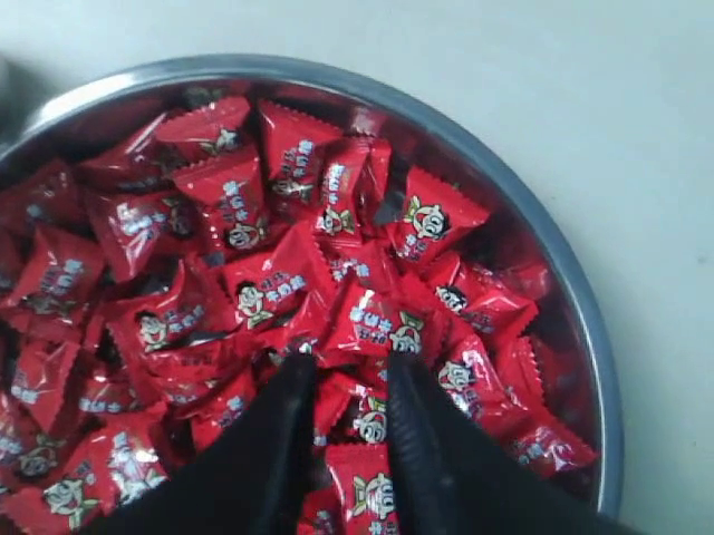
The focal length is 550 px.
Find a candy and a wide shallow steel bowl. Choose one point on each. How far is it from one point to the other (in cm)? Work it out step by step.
Candy: pixel (440, 216), depth ~ 18.2 cm
Wide shallow steel bowl: pixel (93, 116), depth ~ 17.4 cm
Difference across the image ~ 11.5 cm
Depth difference = 18.2 - 17.4 = 0.8 cm
Distance = sqrt(difference across the image**2 + depth difference**2) = sqrt(11.5**2 + 0.8**2) = 11.5 cm
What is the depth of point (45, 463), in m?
0.182
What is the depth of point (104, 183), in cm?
18.7
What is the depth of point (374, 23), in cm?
21.4
